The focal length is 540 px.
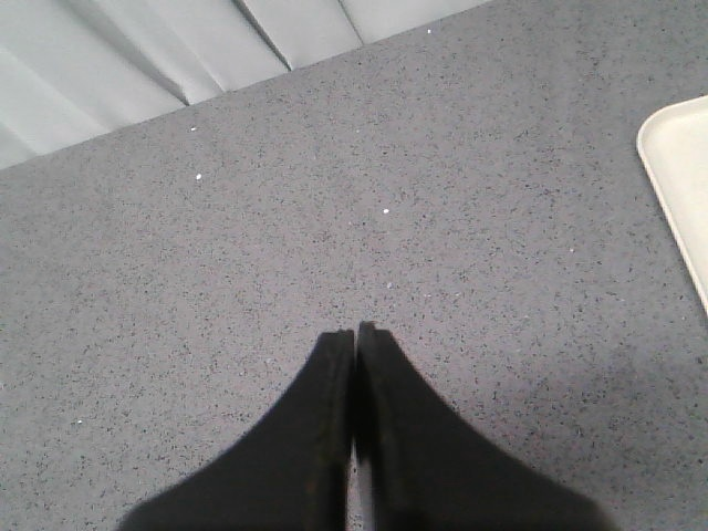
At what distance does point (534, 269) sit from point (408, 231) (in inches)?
4.37

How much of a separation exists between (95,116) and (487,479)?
72.7 centimetres

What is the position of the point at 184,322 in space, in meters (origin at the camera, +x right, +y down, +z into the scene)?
(-0.161, 0.077, 0.513)

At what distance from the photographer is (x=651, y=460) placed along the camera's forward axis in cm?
32.9

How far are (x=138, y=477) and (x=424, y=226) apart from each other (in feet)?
1.038

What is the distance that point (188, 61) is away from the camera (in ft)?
2.030

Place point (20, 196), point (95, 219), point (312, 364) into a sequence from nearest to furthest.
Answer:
1. point (312, 364)
2. point (95, 219)
3. point (20, 196)

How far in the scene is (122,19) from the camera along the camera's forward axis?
57.2 centimetres

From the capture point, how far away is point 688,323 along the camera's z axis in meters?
0.358

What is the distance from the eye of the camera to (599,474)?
0.336 metres

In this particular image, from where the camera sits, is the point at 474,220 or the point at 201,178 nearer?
the point at 474,220

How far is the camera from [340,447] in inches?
3.00

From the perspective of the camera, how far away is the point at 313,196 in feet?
1.742

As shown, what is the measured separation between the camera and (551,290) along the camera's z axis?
1.317 ft

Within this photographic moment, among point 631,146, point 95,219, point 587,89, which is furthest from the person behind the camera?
point 95,219

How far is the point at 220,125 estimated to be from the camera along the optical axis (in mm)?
633

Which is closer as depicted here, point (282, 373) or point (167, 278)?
point (282, 373)

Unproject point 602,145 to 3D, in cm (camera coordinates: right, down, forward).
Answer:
(20.1, -7.8, 44.4)

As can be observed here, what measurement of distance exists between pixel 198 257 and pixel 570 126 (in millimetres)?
368

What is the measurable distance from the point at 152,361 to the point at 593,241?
1.293 ft

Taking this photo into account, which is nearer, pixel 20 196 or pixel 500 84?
pixel 500 84

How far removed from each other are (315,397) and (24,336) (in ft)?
2.005

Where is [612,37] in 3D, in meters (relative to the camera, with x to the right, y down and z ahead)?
(0.232, -0.184, 0.493)
